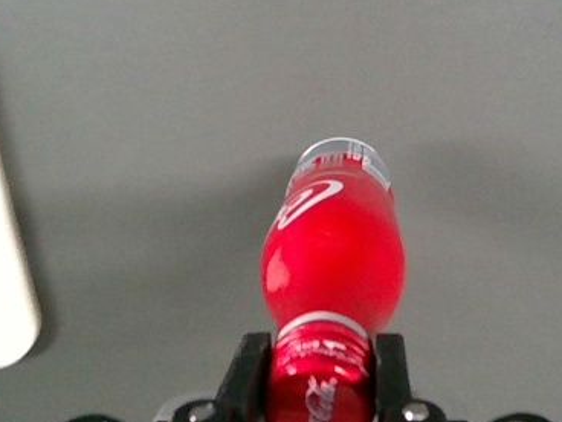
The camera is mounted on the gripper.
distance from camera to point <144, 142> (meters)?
Close to 0.417 meters.

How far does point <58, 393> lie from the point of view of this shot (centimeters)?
Depth: 48.7 centimeters.

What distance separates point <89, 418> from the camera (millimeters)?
116 millimeters or so.

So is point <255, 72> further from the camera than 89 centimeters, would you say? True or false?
false

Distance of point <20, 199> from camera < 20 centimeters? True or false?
false

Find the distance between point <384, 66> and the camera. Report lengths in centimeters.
That's 38.4 centimeters.

